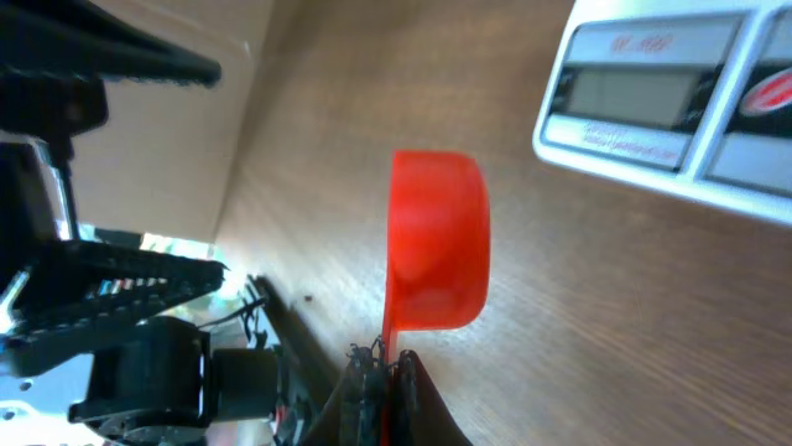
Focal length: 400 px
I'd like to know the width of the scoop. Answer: 2.5 cm
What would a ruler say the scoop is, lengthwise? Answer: 4.7 cm
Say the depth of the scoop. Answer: 10.0 cm
